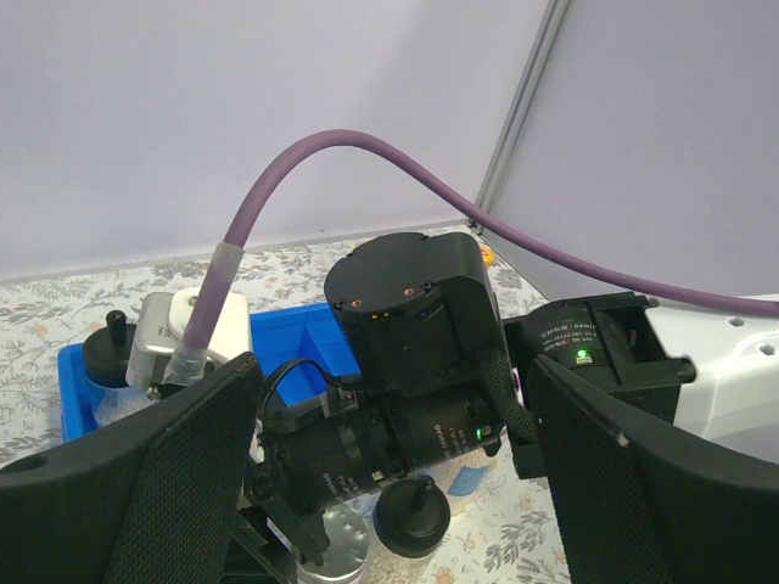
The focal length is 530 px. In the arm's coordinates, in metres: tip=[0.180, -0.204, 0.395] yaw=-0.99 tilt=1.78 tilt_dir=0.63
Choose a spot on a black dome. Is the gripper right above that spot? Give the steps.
Black dome: at (410, 517)
Where the gripper would land: below the picture
Gap right in the picture ≈ 0.075 m
Gap up in the picture ≈ 0.120 m
Picture right, in the arm's axes = (cos(yaw), sin(yaw)) = (cos(-0.99), sin(-0.99)) = (0.549, -0.836)
Picture up, in the arm's axes = (-sin(yaw), cos(yaw)) = (0.836, 0.549)
Move = gap right * picture right + gap up * picture up = 0.075 * (0.549, -0.836) + 0.120 * (0.836, 0.549) = (0.141, 0.003) m
New position = tip + move = (0.180, -0.204) + (0.141, 0.003) = (0.321, -0.201) m
Length of the move = sqrt(0.141^2 + 0.003^2) = 0.141 m
Lined up (within 0.02 m)? 0.141 >= 0.02, so no
